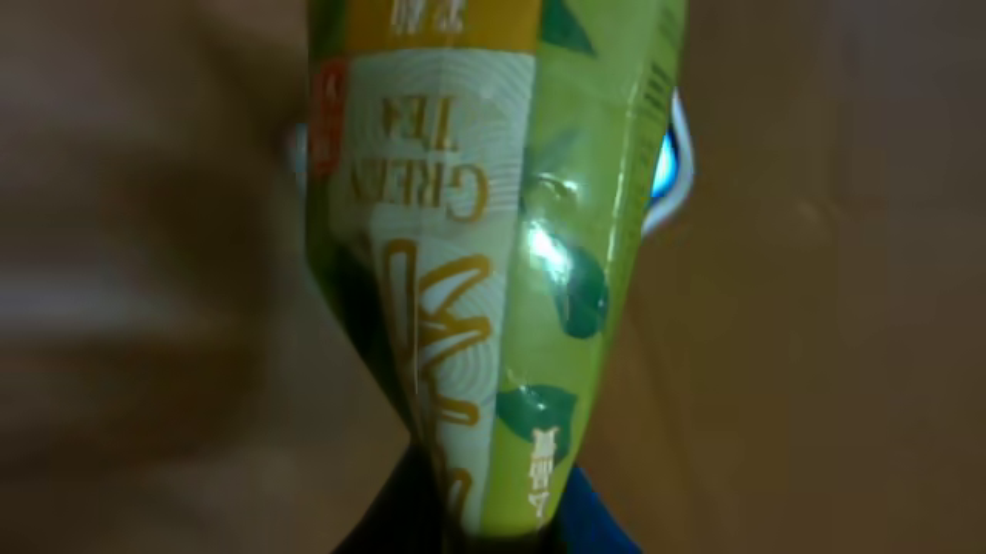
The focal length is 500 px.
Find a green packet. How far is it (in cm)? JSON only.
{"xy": [490, 100], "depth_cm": 5.8}
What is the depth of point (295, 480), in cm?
18.1
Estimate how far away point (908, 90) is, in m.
0.20
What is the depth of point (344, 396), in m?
0.19
